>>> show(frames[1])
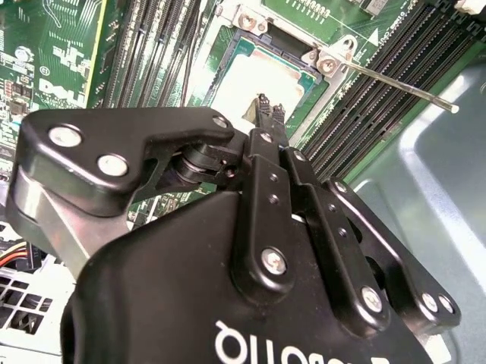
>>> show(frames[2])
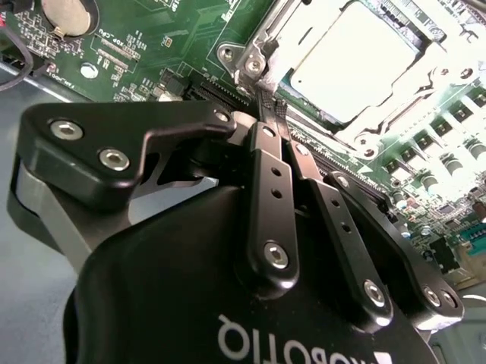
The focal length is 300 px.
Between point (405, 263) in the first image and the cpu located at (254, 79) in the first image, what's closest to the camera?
point (405, 263) in the first image
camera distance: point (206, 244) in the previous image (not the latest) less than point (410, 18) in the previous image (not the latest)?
yes
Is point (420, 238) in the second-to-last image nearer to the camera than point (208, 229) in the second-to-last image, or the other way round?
point (208, 229) in the second-to-last image
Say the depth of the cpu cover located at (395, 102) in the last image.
14.2 cm
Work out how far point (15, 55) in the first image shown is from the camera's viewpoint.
15.9 cm
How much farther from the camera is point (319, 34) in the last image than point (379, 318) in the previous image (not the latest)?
5.3 cm
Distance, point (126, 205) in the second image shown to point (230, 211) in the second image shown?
2.8 cm
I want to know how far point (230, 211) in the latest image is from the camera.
8.7 cm
